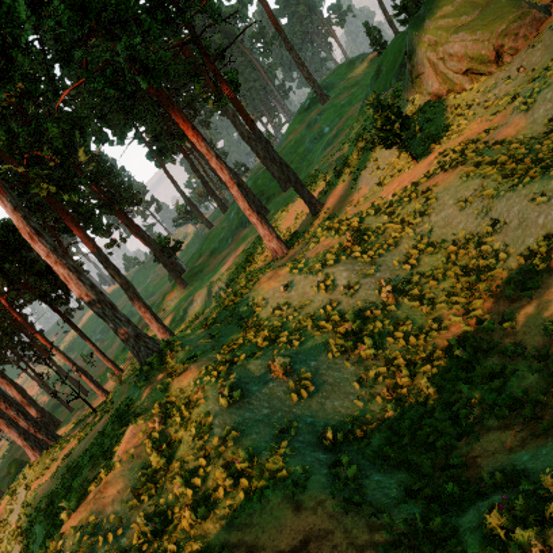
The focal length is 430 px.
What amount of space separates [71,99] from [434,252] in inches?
2223

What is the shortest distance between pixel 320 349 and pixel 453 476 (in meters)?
5.72

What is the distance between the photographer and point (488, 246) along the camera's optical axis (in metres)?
13.0

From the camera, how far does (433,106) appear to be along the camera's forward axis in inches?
894

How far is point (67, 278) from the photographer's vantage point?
1471 centimetres

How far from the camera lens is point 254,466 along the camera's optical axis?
954 centimetres

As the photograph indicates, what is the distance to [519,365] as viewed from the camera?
9.68 metres

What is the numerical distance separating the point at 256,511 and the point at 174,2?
81.8 ft

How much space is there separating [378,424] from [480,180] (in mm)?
8400

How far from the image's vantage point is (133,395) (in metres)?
15.1

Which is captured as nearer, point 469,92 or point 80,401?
point 469,92

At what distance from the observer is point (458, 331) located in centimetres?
1173

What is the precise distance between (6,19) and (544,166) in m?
17.4

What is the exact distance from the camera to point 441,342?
11784 millimetres

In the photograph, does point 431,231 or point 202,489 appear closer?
point 202,489

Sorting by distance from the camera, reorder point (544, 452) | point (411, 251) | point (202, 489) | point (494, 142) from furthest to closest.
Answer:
point (494, 142)
point (411, 251)
point (202, 489)
point (544, 452)

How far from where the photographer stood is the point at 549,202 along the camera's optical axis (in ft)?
38.8

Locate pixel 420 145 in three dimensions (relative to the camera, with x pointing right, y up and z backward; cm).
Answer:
(668, 604, -2158)

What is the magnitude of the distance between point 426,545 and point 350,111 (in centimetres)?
4440

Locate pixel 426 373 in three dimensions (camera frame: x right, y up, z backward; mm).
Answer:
(3749, -2505, -11212)

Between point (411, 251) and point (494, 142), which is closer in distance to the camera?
point (411, 251)

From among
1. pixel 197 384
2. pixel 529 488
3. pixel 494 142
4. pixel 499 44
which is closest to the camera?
pixel 529 488

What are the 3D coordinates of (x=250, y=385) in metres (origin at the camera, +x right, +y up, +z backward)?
(-0.78, -3.12, -12.04)
